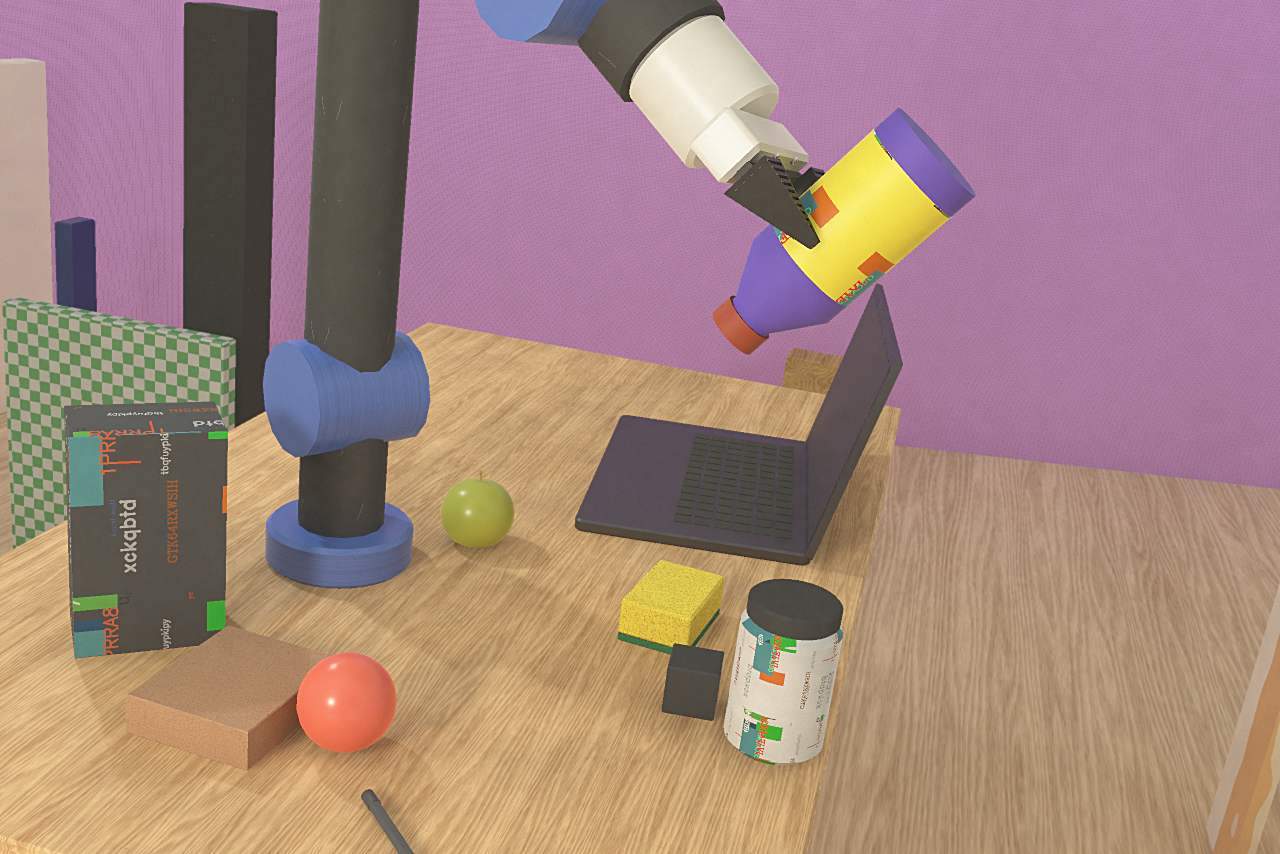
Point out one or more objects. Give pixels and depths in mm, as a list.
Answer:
- sponge (670, 607): 1010 mm
- box (224, 697): 834 mm

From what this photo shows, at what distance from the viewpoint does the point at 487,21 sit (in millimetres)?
694

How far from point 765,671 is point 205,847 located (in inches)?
14.06

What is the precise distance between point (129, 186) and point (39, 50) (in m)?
0.459

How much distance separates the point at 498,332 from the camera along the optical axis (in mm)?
4181

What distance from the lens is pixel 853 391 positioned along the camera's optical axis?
1287 millimetres

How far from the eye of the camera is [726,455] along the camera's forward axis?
141.8 centimetres

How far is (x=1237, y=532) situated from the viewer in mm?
3886

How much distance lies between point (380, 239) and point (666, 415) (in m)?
0.635

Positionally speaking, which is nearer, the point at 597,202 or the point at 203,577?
the point at 203,577

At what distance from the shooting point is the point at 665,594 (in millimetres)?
1030

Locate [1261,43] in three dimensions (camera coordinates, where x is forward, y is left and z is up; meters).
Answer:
(3.865, -1.832, 1.131)

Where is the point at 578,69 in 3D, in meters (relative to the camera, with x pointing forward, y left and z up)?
(3.915, 0.184, 1.068)

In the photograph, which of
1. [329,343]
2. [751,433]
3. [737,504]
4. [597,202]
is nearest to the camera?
[329,343]

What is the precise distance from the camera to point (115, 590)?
903 millimetres

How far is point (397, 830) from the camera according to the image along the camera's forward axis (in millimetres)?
761

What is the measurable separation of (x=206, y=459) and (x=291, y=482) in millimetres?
348
